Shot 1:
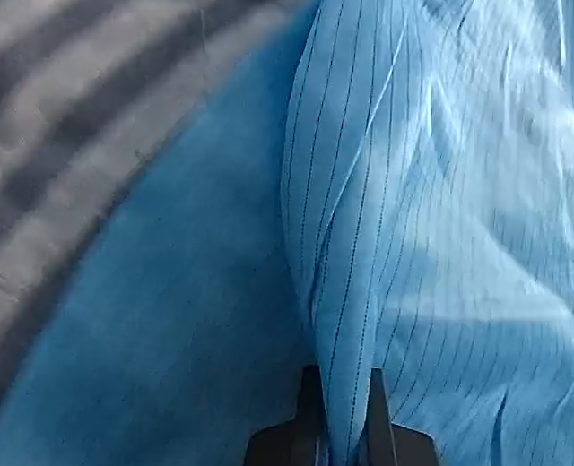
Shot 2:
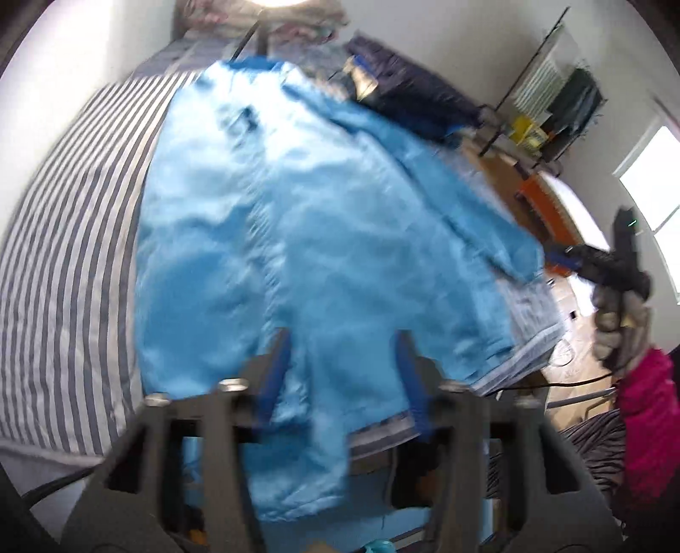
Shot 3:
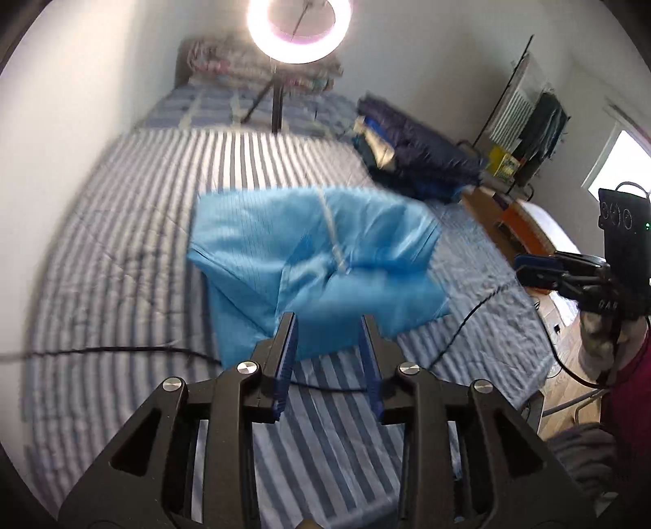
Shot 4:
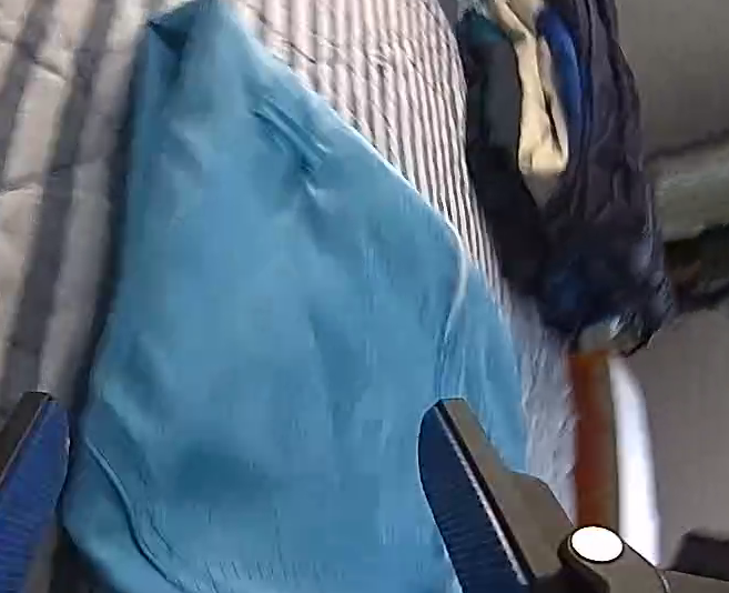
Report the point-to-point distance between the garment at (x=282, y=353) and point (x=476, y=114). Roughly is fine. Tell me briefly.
Best guess: 46 cm.
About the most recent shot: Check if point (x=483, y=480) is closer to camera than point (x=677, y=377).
Yes
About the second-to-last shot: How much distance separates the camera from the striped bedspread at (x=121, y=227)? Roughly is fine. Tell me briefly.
27 cm or so.
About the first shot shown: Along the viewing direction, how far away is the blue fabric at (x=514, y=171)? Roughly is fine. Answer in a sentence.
It's about 20 cm away.
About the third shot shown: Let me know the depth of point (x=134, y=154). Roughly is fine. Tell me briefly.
Looks like 37 cm.
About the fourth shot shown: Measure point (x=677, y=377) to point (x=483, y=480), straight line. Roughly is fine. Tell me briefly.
About 382 cm, straight-line.
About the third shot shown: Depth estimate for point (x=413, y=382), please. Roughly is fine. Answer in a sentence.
The camera is 7 cm from point (x=413, y=382).
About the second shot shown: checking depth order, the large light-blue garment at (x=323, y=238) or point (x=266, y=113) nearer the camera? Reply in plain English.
The large light-blue garment at (x=323, y=238), by the look of it.
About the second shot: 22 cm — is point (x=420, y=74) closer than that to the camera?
No
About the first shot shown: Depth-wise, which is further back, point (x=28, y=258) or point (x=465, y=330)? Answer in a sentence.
Point (x=465, y=330) sits farther back.
